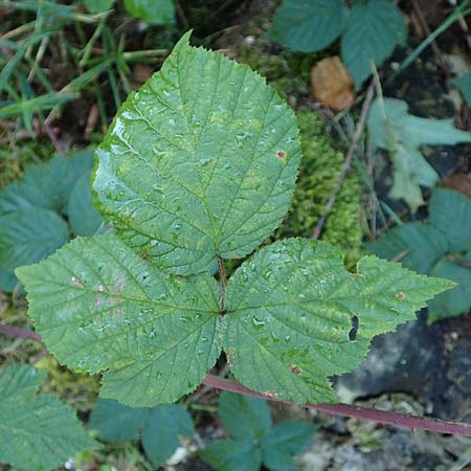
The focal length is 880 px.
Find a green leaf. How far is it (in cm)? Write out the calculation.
Pixel: (199, 161)
Edges: (157, 262), (239, 65)
Size in pixels = √((239 − 157)² + (262 − 65)²) = 213 px
Real size ≈ 6.5 cm
Distance = focal length × real size / size in pixels = 880 × 6.5 / 213 = 26.9 cm
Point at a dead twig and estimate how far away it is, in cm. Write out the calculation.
Pixel: (346, 159)
Edges: (317, 237), (374, 84)
Size in pixels = √((374 − 317)² + (237 − 84)²) = 163 px
Real size ≈ 7.5 cm
Distance = focal length × real size / size in pixels = 880 × 7.5 / 163 = 40.5 cm
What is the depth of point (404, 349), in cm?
39.4
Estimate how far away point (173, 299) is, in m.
0.277
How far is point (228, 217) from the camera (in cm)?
27.3
